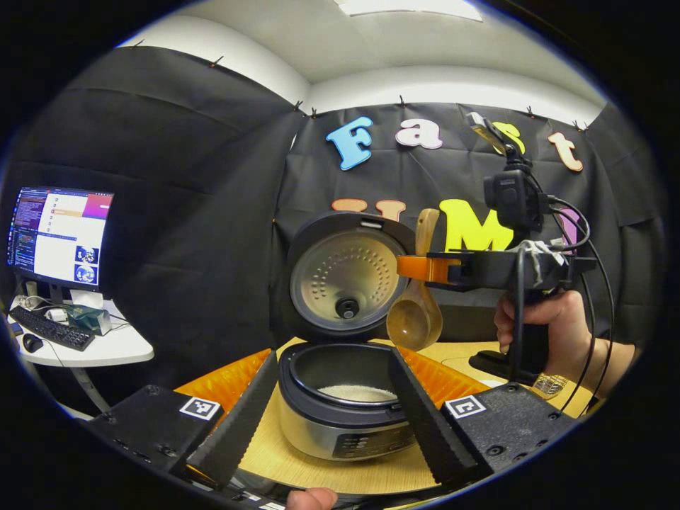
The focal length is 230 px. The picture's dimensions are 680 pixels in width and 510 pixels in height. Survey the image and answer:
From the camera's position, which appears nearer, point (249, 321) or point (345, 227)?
point (345, 227)

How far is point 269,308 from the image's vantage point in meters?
0.93

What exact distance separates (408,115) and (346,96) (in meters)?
0.53

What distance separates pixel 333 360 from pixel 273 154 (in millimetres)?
1055

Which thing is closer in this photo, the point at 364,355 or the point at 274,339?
the point at 364,355

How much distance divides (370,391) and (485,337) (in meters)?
0.65

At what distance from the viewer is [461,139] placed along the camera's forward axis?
78.7 cm

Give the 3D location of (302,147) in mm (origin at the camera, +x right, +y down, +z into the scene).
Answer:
(-200, -648, 1063)

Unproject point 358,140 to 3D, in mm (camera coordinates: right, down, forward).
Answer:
(92, -634, 969)

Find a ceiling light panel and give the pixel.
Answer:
[410,7]

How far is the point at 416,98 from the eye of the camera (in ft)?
3.00

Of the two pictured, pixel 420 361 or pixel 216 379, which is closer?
pixel 216 379

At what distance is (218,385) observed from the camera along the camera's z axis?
0.273 ft

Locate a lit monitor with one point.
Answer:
(59, 235)

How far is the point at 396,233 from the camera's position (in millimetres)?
306

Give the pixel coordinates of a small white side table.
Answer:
(98, 347)

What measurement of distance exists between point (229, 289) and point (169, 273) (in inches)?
10.24

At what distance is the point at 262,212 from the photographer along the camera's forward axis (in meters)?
0.95

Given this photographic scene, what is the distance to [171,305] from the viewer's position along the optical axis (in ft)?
2.18

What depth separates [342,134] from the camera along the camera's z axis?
1007 mm
